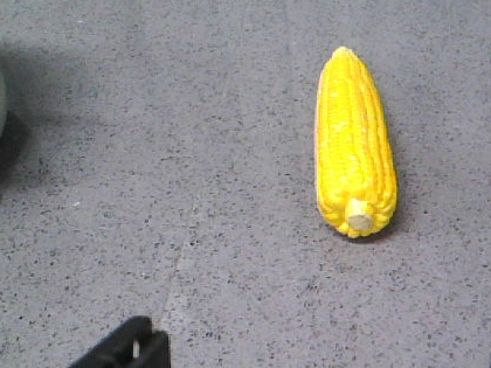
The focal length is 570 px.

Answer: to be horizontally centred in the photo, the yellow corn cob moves left.
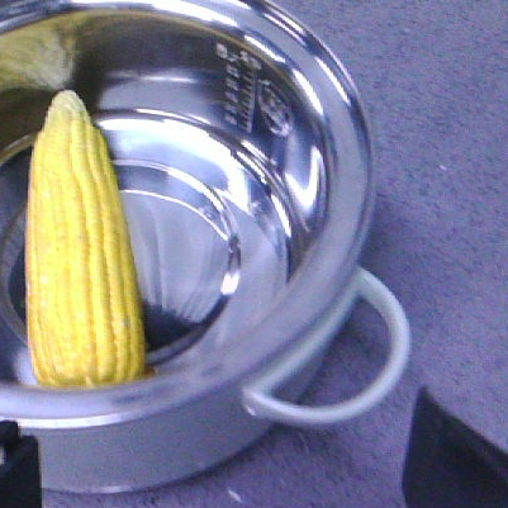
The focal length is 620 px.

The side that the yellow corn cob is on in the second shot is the left.
